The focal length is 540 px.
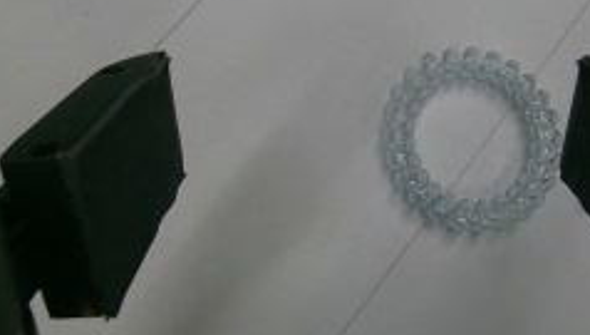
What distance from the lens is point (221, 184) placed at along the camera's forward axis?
153mm

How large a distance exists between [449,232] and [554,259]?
1.27 inches

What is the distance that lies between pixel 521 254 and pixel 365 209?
0.156 feet

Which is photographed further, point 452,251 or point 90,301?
point 452,251

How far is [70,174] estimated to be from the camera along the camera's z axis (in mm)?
74

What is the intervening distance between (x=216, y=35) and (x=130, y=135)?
76mm

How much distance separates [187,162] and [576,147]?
0.327 feet

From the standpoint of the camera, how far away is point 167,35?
15.7 centimetres

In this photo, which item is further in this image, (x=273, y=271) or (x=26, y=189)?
(x=273, y=271)

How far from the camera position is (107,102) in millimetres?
86

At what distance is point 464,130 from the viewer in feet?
0.514

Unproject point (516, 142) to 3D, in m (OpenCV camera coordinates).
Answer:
(0.067, -0.007, 0.157)

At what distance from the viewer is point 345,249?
0.497 feet

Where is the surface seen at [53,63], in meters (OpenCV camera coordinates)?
(-0.068, -0.030, 0.156)

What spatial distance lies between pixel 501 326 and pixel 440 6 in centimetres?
9.6

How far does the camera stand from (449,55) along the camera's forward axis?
0.159 metres

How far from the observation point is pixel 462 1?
0.161 metres

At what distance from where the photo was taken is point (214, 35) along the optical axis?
15.7 cm

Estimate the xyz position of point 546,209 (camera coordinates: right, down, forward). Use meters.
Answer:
(0.075, 0.013, 0.155)

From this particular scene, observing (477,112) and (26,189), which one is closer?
(26,189)

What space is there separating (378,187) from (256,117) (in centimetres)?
4.0
